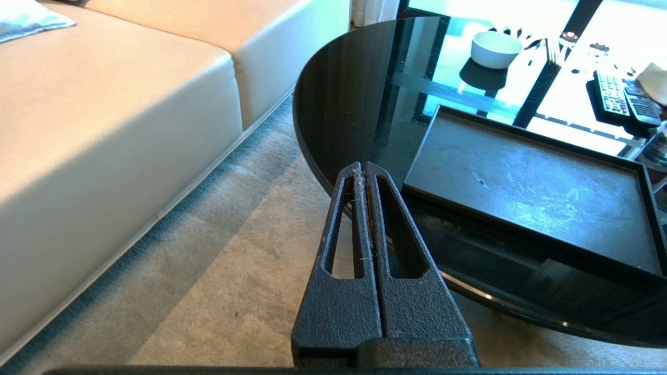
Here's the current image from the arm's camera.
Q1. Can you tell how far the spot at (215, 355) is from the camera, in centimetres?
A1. 74.8 cm

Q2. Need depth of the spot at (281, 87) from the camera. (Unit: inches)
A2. 46.3 in

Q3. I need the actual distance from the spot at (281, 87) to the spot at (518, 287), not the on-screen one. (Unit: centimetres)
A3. 99.0 cm

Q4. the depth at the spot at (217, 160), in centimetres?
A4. 101.0 cm

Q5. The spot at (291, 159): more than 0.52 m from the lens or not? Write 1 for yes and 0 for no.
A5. 1

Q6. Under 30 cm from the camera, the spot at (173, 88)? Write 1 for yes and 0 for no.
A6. 0

